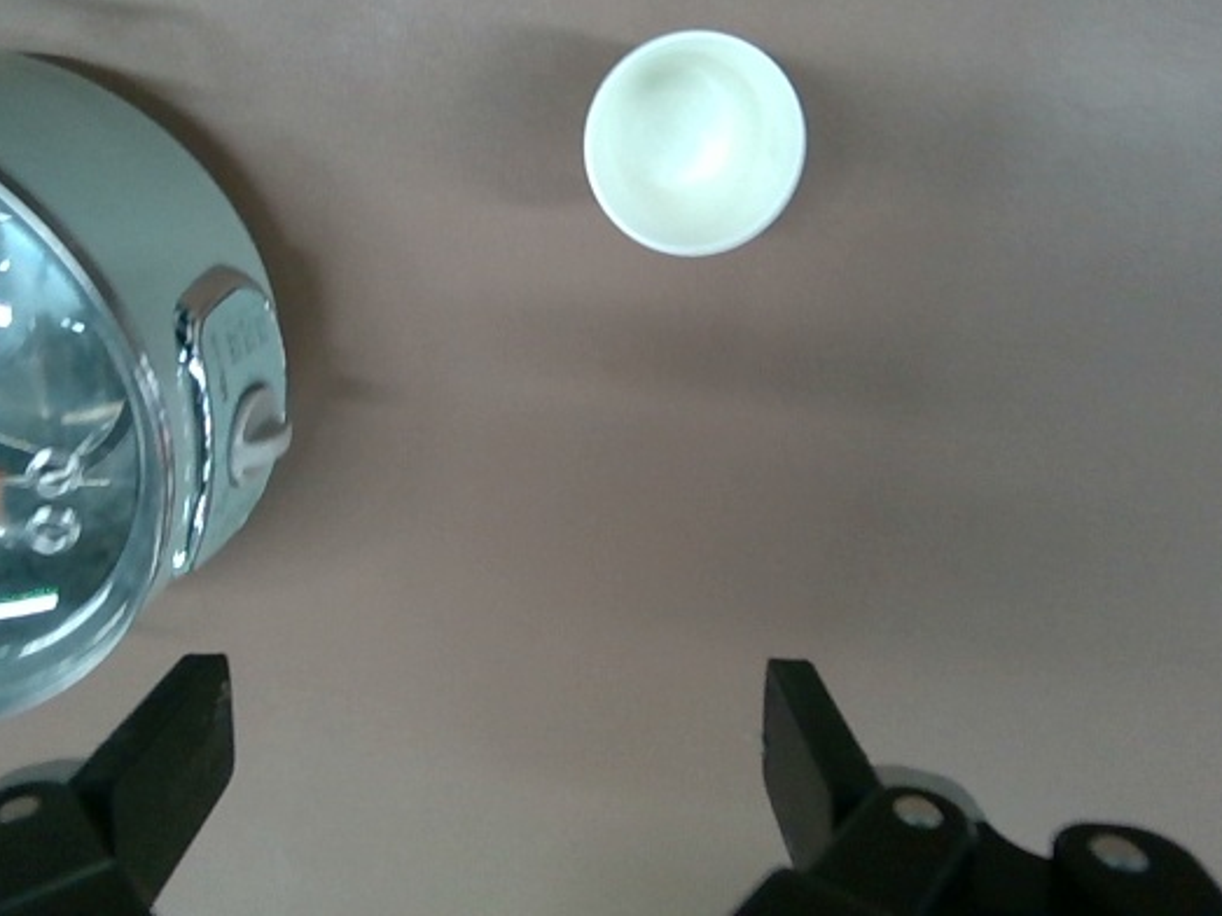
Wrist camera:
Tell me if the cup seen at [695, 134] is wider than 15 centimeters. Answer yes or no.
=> No
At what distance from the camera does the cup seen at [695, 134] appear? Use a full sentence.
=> The depth of the cup seen at [695, 134] is 333 millimeters.
